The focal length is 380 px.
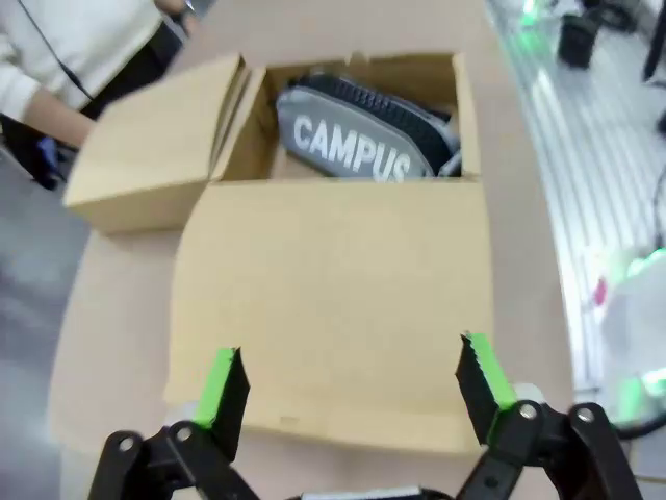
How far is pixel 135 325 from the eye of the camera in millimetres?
399

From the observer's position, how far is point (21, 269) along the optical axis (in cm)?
161.2

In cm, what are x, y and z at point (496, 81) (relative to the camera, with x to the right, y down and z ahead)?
(22.0, -23.3, 43.6)

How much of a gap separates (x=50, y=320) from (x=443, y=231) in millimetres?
1854

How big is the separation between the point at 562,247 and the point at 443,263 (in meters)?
0.32

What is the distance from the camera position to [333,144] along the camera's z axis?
377mm

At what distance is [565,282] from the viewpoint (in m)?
0.43

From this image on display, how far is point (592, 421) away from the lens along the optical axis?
0.258ft

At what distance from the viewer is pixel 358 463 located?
0.29 metres

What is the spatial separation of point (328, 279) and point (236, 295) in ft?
0.23

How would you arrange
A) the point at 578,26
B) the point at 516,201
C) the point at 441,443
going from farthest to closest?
the point at 578,26, the point at 516,201, the point at 441,443

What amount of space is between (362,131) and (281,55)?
0.32 m

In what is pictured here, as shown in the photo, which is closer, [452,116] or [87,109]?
[452,116]

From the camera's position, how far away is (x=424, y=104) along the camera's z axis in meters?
0.43

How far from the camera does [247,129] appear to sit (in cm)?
38.1

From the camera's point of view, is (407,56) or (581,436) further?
(407,56)

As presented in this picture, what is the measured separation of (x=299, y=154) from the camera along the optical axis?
41.8cm

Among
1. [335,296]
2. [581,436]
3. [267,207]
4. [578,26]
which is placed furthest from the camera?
[578,26]

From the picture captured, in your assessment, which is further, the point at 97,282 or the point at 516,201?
the point at 97,282

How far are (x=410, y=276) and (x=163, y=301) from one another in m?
0.29

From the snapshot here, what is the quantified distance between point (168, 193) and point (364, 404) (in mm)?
280

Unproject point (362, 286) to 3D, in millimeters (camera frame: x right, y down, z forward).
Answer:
(20, 21, 257)

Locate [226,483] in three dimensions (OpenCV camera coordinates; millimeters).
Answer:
(-24, 51, 72)
